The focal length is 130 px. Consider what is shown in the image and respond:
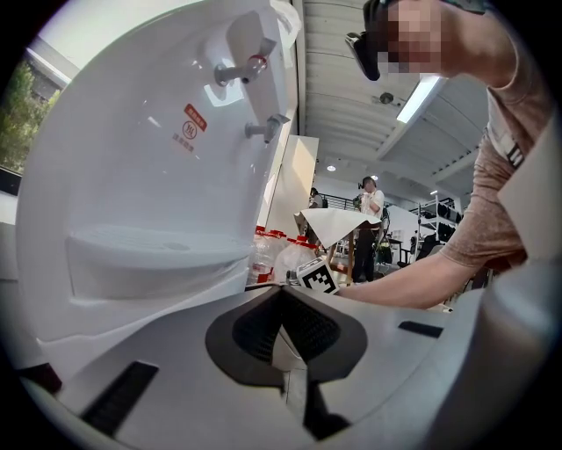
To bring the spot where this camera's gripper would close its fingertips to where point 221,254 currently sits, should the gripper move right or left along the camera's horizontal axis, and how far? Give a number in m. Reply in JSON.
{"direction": "left", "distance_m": 0.062}

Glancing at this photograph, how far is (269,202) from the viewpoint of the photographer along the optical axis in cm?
154.2

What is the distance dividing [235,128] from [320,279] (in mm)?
294

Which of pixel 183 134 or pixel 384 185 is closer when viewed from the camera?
pixel 183 134

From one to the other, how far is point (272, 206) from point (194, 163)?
1.42 m

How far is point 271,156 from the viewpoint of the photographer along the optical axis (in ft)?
0.94

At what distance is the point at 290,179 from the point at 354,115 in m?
2.03

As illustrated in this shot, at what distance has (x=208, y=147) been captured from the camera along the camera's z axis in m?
0.14

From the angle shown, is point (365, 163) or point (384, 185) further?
point (384, 185)

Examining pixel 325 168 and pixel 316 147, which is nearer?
pixel 316 147

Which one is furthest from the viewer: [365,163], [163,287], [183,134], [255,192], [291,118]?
[365,163]

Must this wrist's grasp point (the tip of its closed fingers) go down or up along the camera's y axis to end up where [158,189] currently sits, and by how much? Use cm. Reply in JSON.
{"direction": "up", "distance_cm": 8.2}

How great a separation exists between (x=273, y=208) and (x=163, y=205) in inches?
56.89

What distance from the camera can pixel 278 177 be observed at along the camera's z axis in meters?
1.57

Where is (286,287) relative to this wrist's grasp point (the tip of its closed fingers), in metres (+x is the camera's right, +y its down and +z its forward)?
(-0.002, -0.001, -0.009)

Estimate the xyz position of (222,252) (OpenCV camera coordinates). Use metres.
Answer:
(-0.054, 0.029, 0.121)

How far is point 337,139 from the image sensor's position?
2.69 metres

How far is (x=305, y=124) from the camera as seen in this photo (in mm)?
2374

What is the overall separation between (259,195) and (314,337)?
0.25 m

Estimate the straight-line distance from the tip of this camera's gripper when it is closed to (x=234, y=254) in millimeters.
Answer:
69

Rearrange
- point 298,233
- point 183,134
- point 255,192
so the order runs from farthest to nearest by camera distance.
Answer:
1. point 298,233
2. point 255,192
3. point 183,134

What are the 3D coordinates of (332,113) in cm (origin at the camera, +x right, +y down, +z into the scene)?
(103.3, -212.2, 205.3)

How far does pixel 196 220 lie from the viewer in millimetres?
142

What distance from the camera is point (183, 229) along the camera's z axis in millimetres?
126

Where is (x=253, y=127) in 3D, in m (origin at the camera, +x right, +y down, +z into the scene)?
(-0.047, -0.173, 0.209)

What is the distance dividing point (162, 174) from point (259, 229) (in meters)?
0.73

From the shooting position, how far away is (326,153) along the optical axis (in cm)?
287.9
